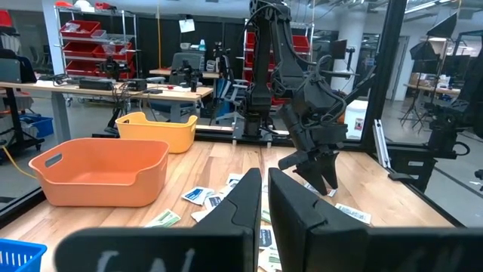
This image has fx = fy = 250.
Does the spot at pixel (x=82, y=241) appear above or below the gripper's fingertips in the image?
Below
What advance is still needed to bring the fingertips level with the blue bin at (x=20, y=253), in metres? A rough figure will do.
About 0.10 metres
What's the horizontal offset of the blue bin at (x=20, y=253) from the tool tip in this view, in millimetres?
Left by 244 millimetres
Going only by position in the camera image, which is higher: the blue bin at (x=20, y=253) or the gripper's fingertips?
The gripper's fingertips
